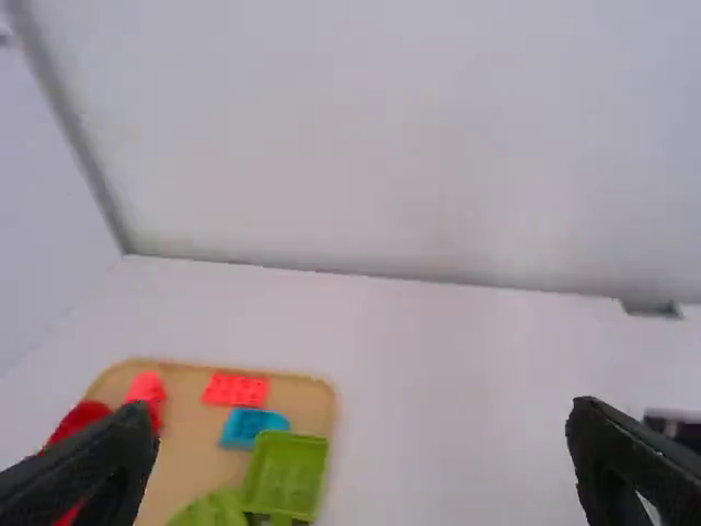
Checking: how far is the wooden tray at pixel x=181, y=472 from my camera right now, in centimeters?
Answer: 38.9 cm
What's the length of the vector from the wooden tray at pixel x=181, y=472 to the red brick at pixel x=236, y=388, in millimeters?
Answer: 92 mm
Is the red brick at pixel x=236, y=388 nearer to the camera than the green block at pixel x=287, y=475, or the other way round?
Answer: the green block
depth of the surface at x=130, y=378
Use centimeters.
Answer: 47.4 cm
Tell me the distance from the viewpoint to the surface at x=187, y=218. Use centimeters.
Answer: 63.4 cm
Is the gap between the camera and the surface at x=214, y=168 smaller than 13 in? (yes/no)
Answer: no
